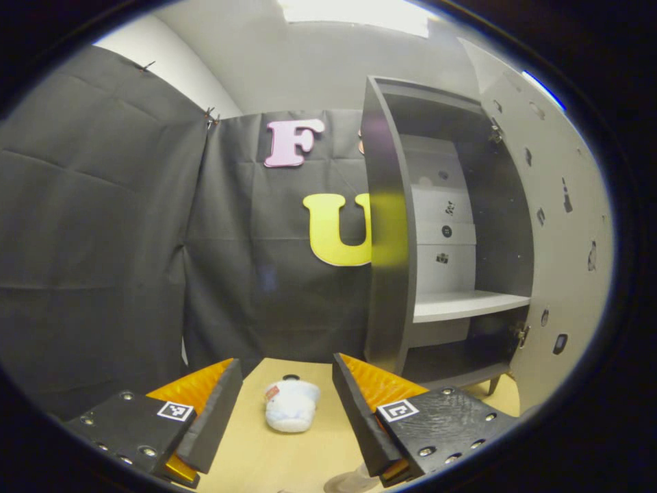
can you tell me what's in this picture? a gripper with two jaws is over a light wooden surface with a small whitish object on it, next to an open dark cabinet and black fabric with big letters on it.
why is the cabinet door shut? it isn't, the door is open
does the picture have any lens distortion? yes, a strong fisheye effect with dark edges
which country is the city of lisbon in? portugal
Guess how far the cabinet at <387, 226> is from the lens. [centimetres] Seen from the camera, the cabinet at <387, 226> lies at a depth of 50.0 centimeters.
